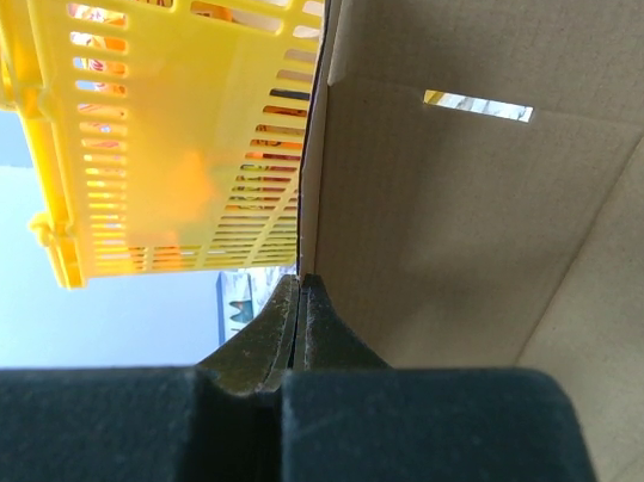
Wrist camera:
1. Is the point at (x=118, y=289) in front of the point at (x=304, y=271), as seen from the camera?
nope
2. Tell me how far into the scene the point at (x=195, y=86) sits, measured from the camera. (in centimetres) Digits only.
24.5
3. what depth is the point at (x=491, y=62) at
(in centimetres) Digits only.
13.9
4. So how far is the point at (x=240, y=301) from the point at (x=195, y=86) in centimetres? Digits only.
53.0
